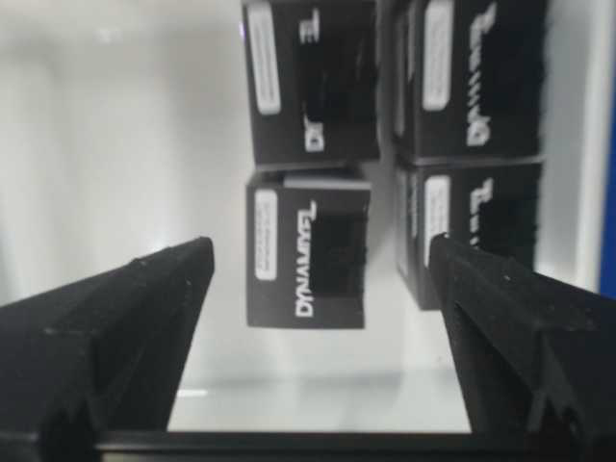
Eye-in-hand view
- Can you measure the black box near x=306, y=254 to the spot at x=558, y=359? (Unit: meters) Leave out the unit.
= 0.152
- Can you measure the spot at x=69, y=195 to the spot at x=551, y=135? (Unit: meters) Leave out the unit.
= 0.218
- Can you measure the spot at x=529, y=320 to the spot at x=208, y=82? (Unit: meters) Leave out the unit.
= 0.207
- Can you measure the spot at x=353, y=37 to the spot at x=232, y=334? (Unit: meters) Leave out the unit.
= 0.156
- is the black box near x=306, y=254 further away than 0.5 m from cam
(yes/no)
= no
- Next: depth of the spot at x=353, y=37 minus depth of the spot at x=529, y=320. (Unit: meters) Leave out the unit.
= 0.119
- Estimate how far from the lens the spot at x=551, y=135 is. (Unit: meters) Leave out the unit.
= 0.275
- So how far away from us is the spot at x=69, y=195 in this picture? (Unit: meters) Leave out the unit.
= 0.287
